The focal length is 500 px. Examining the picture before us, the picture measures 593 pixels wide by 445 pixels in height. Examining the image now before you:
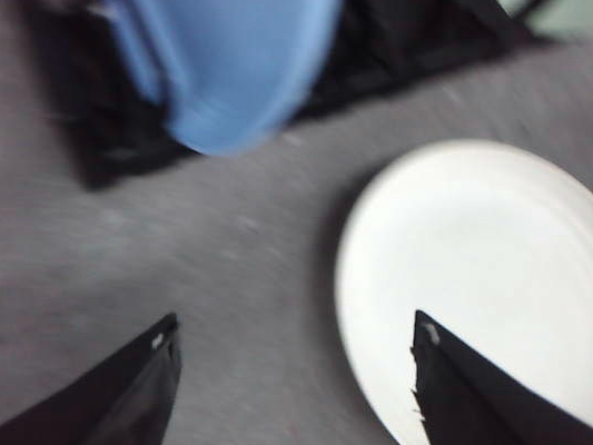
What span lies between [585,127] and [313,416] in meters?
0.295

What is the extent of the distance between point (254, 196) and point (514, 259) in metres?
0.174

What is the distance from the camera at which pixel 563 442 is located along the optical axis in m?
0.075

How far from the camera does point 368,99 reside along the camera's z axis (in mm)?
348

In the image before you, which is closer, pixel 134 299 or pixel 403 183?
pixel 134 299

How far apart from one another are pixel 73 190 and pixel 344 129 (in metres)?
0.176

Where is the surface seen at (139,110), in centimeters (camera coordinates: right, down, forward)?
(-9.0, -6.5, 29.0)

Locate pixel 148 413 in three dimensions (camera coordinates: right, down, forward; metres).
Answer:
(-0.029, 0.038, 0.102)

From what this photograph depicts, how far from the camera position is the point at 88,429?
78 millimetres

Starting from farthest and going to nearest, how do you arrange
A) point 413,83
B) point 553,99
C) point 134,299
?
point 553,99, point 413,83, point 134,299

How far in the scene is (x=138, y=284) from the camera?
285 mm

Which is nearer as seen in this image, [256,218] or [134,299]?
[134,299]

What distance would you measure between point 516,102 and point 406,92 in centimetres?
8.9

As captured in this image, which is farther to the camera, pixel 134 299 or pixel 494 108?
pixel 494 108

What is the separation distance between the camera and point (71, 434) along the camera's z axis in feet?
0.251

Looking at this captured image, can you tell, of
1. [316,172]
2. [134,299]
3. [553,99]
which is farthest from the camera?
[553,99]

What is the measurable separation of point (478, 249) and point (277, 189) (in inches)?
5.35

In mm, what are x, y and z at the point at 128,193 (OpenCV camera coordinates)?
(-100, -18, 302)

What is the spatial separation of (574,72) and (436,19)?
0.519ft

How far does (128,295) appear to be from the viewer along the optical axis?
282 mm

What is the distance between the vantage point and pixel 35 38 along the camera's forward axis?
23.6 centimetres

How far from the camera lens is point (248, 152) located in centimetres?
32.6

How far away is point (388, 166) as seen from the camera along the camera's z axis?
0.343 m
